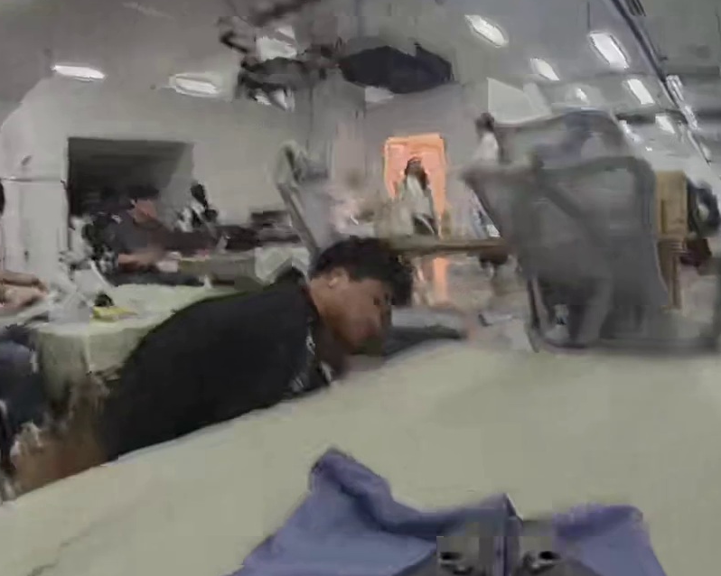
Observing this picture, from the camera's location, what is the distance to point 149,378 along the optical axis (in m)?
1.06

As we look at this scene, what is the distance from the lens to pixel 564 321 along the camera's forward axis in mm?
1153

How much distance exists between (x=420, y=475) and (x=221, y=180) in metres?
7.25

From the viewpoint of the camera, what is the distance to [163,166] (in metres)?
7.21

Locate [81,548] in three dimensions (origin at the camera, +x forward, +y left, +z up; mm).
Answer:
(506, 342, -287)

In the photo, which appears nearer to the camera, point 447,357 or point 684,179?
point 447,357

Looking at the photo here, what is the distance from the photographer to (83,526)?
0.56 meters

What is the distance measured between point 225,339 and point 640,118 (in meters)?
8.45

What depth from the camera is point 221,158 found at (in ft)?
24.11

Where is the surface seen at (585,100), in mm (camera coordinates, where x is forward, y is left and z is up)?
(7884, -3707, 3306)

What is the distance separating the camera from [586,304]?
3.670 ft

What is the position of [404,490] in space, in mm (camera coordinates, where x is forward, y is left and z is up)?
(590, -45, -244)

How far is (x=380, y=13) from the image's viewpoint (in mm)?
8001

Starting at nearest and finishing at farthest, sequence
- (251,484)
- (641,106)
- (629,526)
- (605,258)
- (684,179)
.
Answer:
1. (629,526)
2. (251,484)
3. (605,258)
4. (684,179)
5. (641,106)

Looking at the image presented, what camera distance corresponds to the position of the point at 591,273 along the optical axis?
109.7cm

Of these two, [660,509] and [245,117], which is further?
[245,117]

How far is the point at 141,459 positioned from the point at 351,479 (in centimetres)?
41.2

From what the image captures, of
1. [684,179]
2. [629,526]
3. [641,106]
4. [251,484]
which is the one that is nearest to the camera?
[629,526]

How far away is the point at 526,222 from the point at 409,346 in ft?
2.36

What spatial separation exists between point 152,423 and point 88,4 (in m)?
8.34

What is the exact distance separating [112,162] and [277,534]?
7.50m

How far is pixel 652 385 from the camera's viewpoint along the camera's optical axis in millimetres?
817

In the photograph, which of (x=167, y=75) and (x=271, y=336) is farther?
(x=167, y=75)
